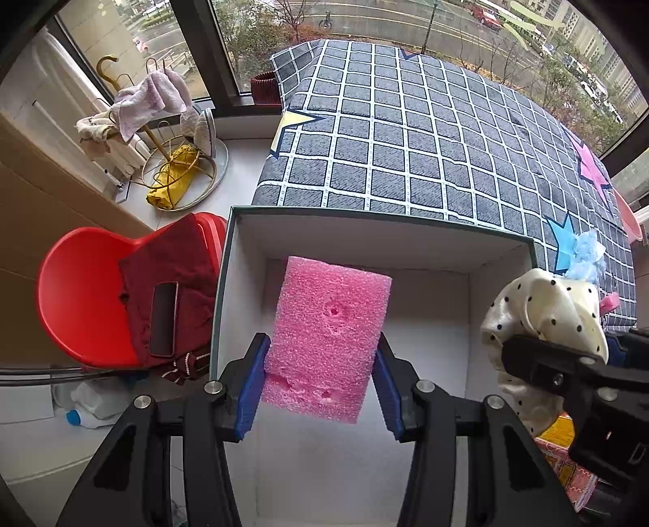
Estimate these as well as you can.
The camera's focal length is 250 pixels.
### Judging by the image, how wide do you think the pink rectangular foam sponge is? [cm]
4.5 cm

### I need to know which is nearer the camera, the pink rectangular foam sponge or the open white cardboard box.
the pink rectangular foam sponge

